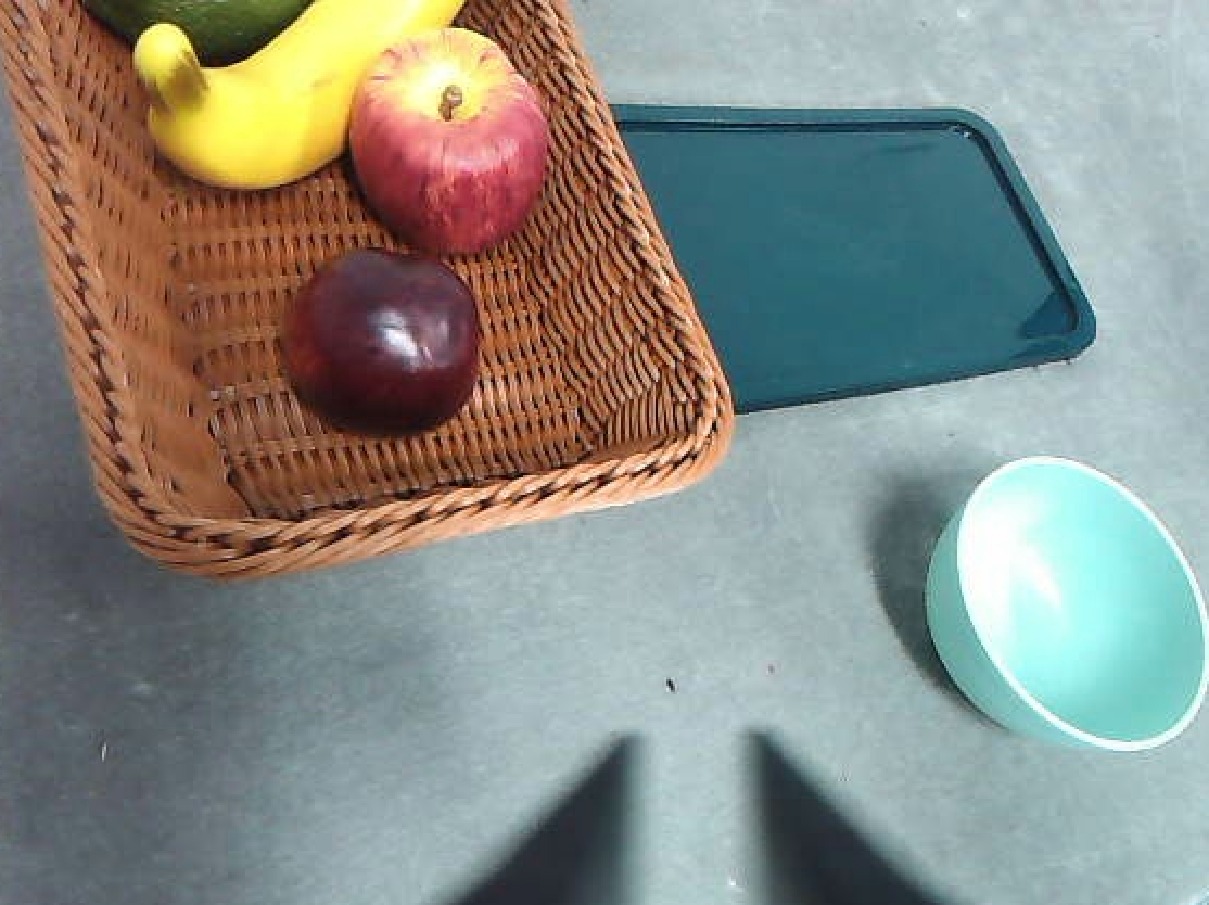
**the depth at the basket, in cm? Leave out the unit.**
36.4

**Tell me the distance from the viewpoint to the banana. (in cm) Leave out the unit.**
33.2

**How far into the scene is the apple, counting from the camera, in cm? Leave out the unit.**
33.6

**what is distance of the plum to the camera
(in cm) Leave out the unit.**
30.3

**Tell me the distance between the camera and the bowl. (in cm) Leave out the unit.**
45.6

